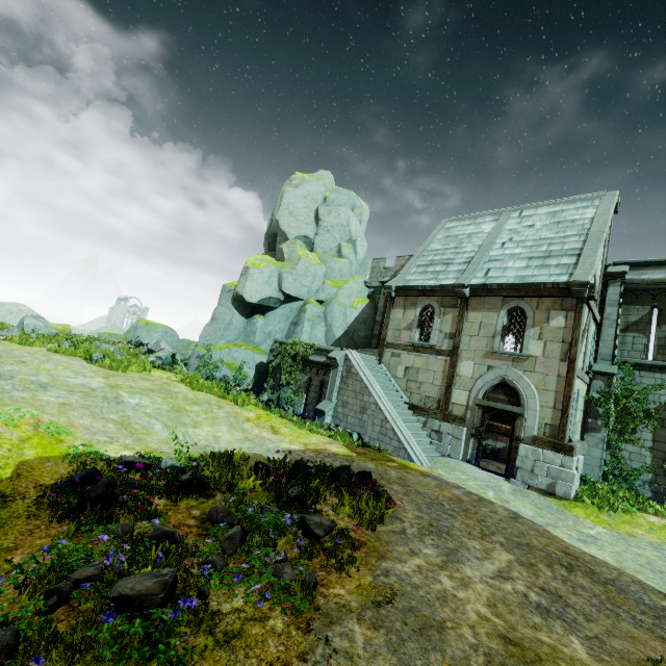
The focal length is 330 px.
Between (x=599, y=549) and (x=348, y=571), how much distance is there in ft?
22.5

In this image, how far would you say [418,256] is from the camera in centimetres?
1902

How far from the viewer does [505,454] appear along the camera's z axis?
47.6 feet

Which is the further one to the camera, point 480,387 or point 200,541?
point 480,387

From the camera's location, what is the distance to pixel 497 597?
5.05 m

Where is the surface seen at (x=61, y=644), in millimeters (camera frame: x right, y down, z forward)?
(-2293, 2636, 2816)

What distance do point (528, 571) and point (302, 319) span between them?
17.4 m

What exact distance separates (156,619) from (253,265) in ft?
66.9

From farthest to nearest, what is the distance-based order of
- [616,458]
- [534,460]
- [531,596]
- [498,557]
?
[616,458]
[534,460]
[498,557]
[531,596]

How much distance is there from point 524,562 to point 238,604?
557 centimetres

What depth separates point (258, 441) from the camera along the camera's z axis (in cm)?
1098

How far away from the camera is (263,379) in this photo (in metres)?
22.0

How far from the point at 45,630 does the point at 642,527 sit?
13934 mm

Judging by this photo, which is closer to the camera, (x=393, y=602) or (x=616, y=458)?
(x=393, y=602)

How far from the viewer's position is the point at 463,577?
541 cm

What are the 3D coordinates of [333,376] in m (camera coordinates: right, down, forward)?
(0.02, 2.04, 15.71)

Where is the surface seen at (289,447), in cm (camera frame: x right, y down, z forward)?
(-142, 377, 1092)

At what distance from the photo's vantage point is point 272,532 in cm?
536

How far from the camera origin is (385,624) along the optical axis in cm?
400

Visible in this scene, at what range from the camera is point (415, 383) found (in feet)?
52.2

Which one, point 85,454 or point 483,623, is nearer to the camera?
point 483,623

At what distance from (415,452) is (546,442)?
454 centimetres

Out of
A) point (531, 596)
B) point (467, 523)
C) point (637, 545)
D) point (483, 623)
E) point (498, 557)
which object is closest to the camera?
point (483, 623)
